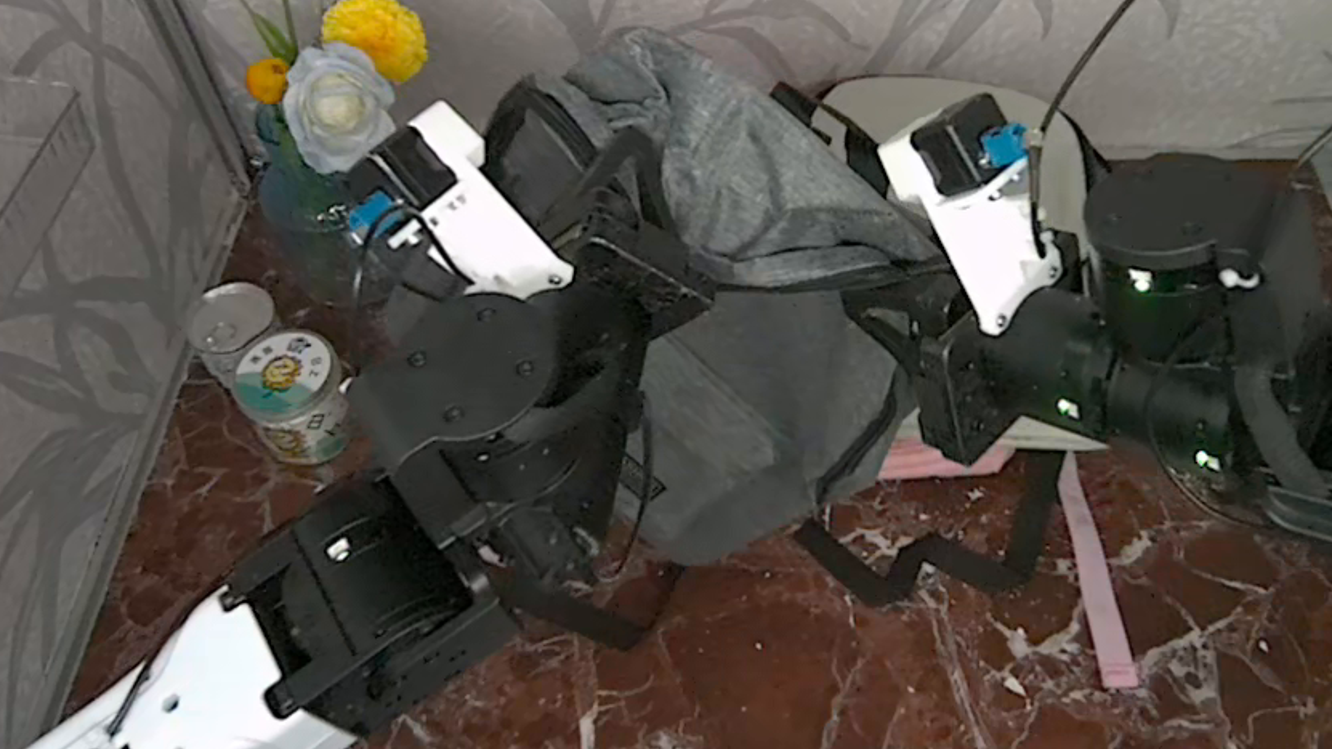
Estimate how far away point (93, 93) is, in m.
1.027
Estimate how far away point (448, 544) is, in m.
0.410
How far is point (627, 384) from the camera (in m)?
0.489
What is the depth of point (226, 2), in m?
1.130
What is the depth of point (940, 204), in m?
0.482
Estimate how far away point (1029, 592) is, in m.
0.931
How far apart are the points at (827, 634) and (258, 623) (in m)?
0.564
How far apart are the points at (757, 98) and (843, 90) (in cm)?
63.3
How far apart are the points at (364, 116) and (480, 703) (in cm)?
43.9
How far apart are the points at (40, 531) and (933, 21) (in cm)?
89.8
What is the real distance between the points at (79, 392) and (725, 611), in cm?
58.1
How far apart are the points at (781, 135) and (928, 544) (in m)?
0.517
